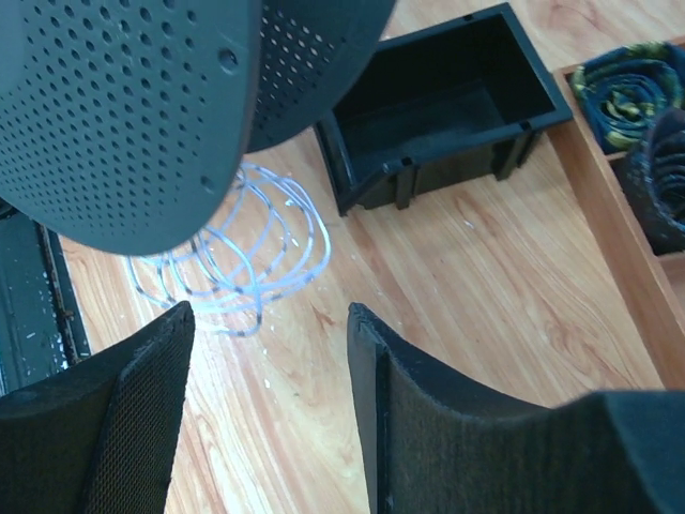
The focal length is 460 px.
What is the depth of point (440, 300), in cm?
38.0
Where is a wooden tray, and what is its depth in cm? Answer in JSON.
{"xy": [680, 315], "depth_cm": 30.3}
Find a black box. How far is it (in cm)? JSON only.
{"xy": [450, 106], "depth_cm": 43.5}
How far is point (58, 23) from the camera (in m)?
0.094
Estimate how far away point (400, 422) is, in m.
0.087
